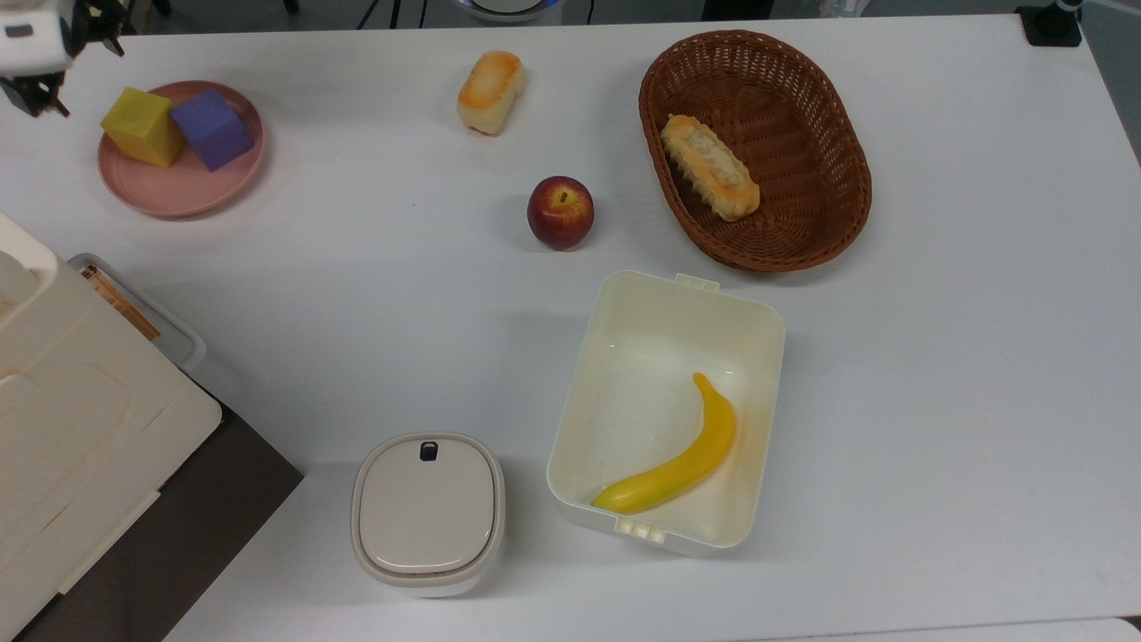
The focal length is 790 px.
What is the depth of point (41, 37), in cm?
70.5
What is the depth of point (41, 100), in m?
0.84
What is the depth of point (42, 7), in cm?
70.2
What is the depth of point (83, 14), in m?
0.78
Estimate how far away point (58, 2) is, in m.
0.71
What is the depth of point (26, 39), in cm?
70.1
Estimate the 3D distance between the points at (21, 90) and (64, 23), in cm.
11.9
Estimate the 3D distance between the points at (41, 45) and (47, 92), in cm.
15.0
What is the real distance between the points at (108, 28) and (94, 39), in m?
0.03
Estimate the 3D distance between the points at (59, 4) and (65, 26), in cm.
1.8
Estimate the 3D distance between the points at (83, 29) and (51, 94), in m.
0.10
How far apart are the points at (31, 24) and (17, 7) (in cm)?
1.6
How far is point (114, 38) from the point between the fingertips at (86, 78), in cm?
5.9
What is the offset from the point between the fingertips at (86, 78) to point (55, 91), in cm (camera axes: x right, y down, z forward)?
0.3, 3.1, -5.8
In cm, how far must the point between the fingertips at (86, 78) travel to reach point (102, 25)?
6.9
